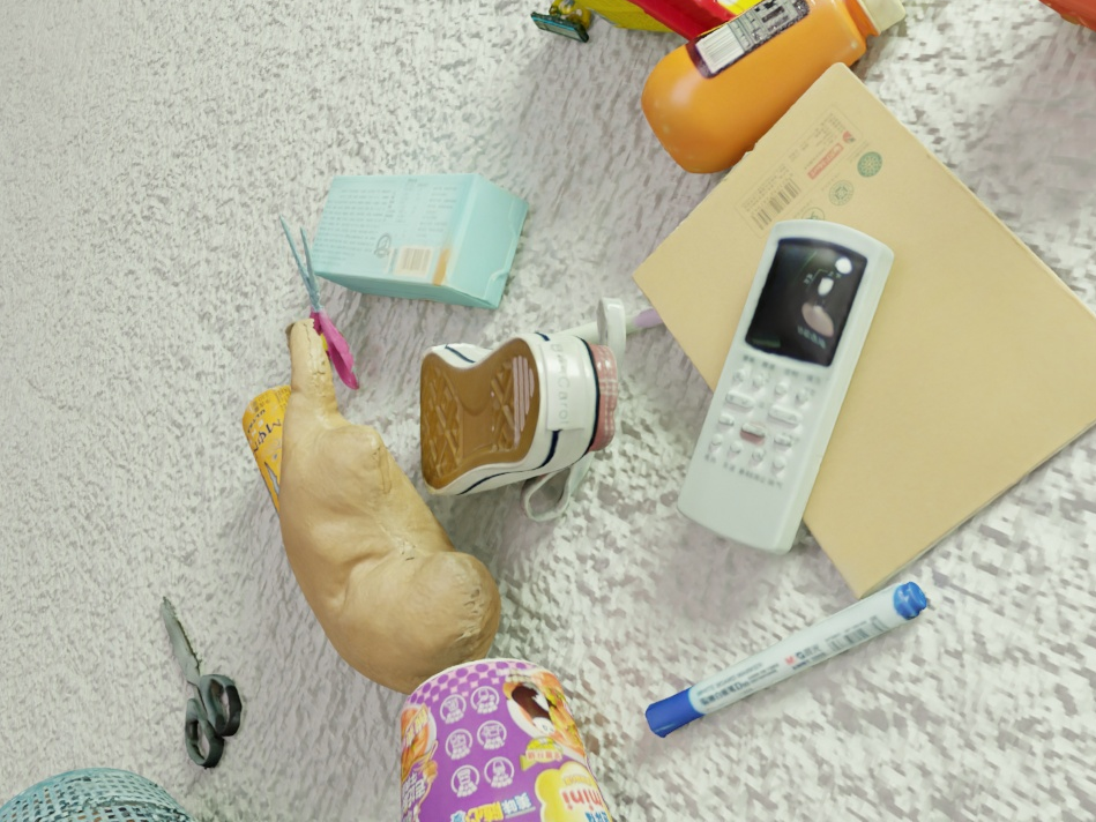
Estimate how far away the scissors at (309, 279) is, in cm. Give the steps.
Opposite edges: (283, 220), (349, 388)
True size parallel to the image plane ~ 13.1 cm
Size in pixels = sqrt((349 - 283)**2 + (388 - 220)**2) = 180 px
Focal length ~ 1060 px
Depth = focal length * true size / size in pixels = 1060 * 13.1 / 180 = 77.1 cm
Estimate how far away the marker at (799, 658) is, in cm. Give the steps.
Opposite edges: (649, 727), (922, 593)
True size parallel to the image plane ~ 13.6 cm
Size in pixels = sqrt((922 - 649)**2 + (727 - 593)**2) = 304 px
Depth = focal length * true size / size in pixels = 1060 * 13.6 / 304 = 47.4 cm
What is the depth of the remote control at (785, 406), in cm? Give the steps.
Opposite edges: (839, 225), (728, 539)
True size parallel to the image plane ~ 15.1 cm
Size in pixels = sqrt((839 - 728)**2 + (539 - 225)**2) = 333 px
Depth = focal length * true size / size in pixels = 1060 * 15.1 / 333 = 48.1 cm
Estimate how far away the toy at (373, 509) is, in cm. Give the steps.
Opposite edges: (287, 338), (496, 633)
True size parallel to the image plane ~ 20.7 cm
Size in pixels = sqrt((496 - 287)**2 + (633 - 338)**2) = 362 px
Depth = focal length * true size / size in pixels = 1060 * 20.7 / 362 = 60.6 cm
